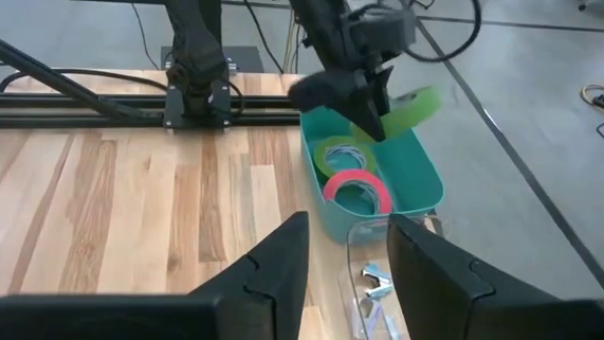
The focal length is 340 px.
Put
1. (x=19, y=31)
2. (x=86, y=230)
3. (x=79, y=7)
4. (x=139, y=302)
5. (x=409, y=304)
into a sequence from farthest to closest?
(x=79, y=7)
(x=19, y=31)
(x=86, y=230)
(x=409, y=304)
(x=139, y=302)

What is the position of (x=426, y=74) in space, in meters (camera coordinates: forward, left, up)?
(2.562, -0.947, 0.721)

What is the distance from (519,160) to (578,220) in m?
0.456

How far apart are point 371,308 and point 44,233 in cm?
48.9

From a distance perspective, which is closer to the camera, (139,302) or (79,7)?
(139,302)

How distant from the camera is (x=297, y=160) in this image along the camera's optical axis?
67.5cm

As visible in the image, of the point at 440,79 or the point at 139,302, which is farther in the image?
the point at 440,79

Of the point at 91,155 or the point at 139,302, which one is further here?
the point at 91,155

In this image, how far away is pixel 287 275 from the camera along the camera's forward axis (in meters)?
0.070

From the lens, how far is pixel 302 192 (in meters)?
0.627

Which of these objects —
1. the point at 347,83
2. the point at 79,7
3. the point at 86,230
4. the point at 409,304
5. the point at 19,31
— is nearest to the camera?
the point at 409,304

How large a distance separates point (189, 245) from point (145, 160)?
19.4 cm

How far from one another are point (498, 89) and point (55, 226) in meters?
2.856

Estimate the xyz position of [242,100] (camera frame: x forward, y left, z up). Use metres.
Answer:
(0.735, 0.124, 0.148)

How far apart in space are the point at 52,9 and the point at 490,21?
12.465 ft

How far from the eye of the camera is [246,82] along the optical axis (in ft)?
2.620

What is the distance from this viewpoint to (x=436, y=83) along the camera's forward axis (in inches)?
98.64

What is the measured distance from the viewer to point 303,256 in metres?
0.089

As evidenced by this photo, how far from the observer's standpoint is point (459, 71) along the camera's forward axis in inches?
104.76

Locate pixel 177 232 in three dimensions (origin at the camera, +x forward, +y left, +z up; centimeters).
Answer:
(54.6, 19.4, -9.7)

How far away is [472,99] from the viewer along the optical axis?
243.5 cm

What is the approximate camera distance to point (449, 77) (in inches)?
101.67

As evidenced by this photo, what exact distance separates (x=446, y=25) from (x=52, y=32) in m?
3.161
